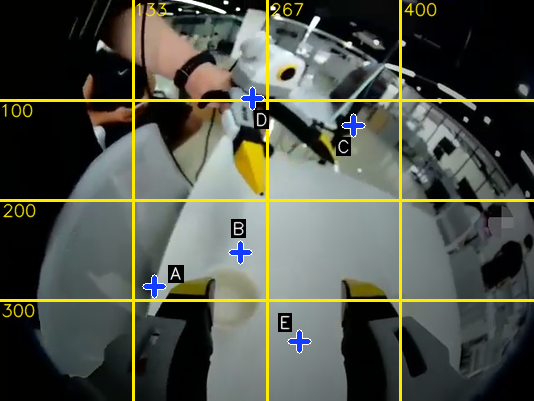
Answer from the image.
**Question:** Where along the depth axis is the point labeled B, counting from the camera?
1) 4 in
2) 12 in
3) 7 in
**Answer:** 2) 12 in

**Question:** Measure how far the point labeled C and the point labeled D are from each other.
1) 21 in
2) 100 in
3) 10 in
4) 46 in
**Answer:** 1) 21 in

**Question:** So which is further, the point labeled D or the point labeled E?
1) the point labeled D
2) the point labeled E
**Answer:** 2) the point labeled E

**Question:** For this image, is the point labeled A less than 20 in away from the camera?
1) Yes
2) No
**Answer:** 1) Yes

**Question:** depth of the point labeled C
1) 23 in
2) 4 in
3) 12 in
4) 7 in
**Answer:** 1) 23 in

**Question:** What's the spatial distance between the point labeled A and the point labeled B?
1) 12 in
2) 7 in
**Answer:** 2) 7 in

